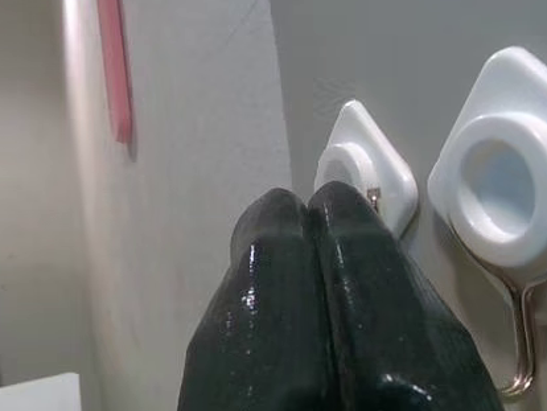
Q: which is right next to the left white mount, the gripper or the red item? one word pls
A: Gripper
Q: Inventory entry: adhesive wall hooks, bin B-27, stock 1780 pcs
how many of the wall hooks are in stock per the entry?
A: 1780 pcs
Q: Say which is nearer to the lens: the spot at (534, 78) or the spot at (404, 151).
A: The nearer one is the spot at (534, 78).
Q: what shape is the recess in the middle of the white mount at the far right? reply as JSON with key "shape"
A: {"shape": "round"}
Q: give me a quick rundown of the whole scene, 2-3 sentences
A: Two black gripper fingers reach up from the bottom, with their tips close together. To their right are two white diamond-like mounts with metal hooks on a grey surface. A long reddish-pink piece is at the upper left, and part of a white object shows in the bottom left corner.
